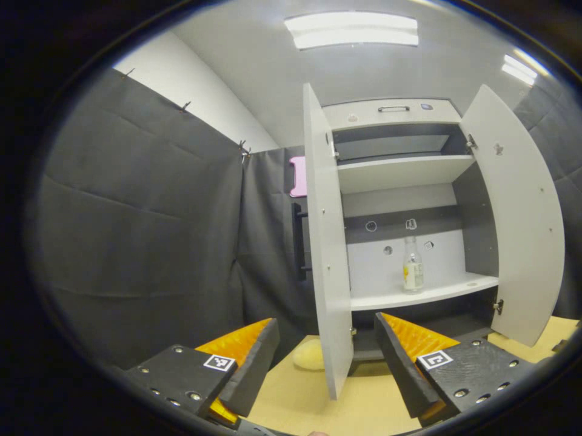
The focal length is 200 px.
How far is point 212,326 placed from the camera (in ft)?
2.51

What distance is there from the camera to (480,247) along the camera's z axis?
44.0cm

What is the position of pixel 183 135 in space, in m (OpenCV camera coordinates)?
(-0.642, -0.524, 0.902)

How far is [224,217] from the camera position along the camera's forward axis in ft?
3.69

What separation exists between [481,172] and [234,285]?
129.8 cm

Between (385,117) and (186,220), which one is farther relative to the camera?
(186,220)

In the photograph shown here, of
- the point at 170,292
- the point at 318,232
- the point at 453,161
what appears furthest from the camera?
the point at 170,292

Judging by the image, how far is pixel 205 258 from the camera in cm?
90.8

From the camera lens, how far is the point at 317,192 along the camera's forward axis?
0.959 ft

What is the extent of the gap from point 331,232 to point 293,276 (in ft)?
2.53

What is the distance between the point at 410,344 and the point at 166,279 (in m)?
0.87

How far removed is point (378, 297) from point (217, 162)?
122.1 centimetres

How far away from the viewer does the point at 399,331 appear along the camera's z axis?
0.334 feet

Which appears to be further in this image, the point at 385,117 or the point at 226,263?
the point at 226,263

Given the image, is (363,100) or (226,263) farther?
(226,263)

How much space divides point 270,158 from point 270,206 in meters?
0.43

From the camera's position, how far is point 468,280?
0.42 m

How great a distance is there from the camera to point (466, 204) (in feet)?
1.75

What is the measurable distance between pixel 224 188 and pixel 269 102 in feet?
6.05

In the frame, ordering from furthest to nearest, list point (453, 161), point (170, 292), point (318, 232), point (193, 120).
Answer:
point (193, 120), point (170, 292), point (453, 161), point (318, 232)

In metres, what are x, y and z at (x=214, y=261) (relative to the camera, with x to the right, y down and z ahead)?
(-0.416, 0.258, 0.957)

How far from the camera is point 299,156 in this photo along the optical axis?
1295mm

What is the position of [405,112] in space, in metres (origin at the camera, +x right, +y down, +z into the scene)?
(0.394, -0.447, 0.515)
